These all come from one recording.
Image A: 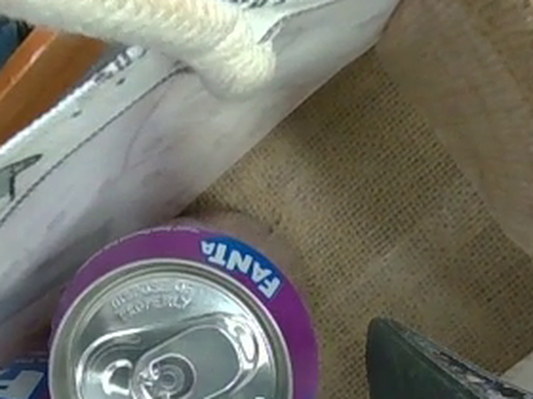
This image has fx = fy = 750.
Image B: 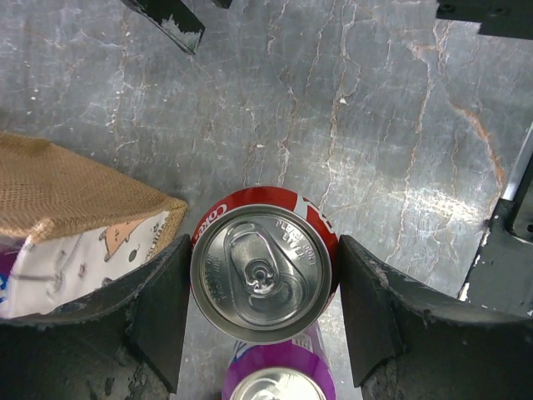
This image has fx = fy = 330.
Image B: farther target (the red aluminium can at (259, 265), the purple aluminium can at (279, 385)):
the purple aluminium can
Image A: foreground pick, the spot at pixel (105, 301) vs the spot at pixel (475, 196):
the spot at pixel (105, 301)
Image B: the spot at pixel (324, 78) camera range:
273 mm
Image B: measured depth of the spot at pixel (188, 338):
286 mm
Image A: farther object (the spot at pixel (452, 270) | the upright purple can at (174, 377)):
the spot at pixel (452, 270)
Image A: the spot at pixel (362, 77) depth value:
264 mm
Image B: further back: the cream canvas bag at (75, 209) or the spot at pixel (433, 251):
the spot at pixel (433, 251)
